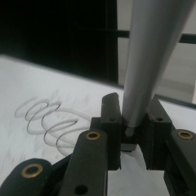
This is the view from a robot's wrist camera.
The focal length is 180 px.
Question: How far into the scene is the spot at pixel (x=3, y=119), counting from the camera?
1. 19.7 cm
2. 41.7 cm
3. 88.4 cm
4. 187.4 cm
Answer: 1.

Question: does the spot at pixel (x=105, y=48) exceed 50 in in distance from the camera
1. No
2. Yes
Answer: 2.

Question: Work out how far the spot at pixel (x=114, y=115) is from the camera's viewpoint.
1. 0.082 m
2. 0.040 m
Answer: 1.

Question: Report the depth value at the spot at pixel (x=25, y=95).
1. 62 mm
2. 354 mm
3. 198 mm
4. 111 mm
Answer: 3.

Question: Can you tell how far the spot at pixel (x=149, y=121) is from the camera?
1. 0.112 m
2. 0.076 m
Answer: 2.

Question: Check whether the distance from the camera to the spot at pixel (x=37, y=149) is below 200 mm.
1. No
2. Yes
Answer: 2.

